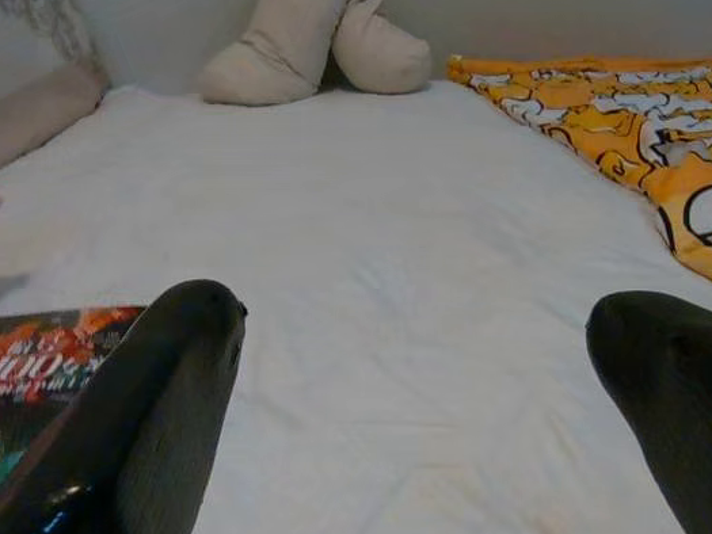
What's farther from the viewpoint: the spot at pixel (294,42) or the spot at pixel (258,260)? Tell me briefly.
The spot at pixel (294,42) is the farther one.
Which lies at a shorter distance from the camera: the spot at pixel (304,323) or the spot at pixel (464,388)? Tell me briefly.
the spot at pixel (464,388)
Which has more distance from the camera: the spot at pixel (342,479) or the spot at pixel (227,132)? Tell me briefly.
The spot at pixel (227,132) is deeper.
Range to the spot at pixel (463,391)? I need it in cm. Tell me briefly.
The depth is 36.6 cm.
